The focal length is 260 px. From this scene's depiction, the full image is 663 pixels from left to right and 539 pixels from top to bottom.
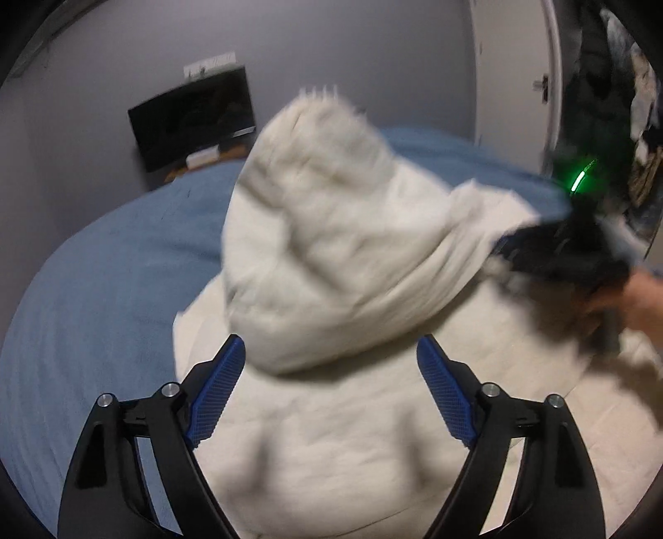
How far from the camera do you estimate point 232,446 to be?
6.14 inches

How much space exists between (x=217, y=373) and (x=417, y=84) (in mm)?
2133

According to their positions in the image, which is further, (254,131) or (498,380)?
(254,131)

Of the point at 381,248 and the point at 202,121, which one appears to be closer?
the point at 381,248

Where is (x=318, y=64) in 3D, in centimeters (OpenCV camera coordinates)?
(-8.8, -129.0, 118.7)

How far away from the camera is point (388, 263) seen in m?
0.172

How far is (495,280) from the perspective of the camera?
235 mm

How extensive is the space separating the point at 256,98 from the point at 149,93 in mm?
722

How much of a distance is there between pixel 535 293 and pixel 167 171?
179.2 cm

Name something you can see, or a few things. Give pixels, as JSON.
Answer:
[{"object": "white door", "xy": [514, 71]}, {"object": "large cream quilted garment", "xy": [331, 256]}]

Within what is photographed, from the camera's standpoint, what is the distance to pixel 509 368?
0.598ft

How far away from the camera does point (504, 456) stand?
4.3cm

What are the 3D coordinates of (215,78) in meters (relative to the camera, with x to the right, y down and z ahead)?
(-0.640, -1.062, 0.988)

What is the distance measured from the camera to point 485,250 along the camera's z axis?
0.205 m

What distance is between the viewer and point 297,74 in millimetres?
1191

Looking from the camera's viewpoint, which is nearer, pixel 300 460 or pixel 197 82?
pixel 300 460

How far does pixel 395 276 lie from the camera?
0.172 metres

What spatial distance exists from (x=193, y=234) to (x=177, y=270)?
98 mm
